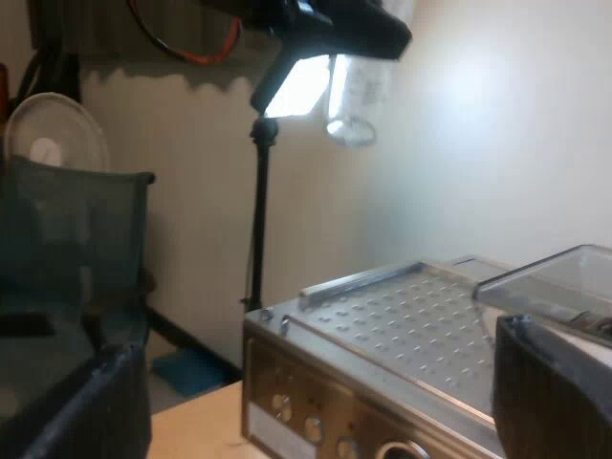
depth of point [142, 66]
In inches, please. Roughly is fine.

roughly 89 inches

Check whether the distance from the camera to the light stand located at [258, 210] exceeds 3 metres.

no

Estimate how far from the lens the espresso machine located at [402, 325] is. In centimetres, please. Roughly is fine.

roughly 41 centimetres

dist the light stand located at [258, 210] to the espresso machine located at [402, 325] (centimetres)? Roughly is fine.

roughly 103 centimetres

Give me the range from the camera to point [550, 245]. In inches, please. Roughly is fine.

roughly 46 inches

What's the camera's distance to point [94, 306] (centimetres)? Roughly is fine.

roughly 136 centimetres

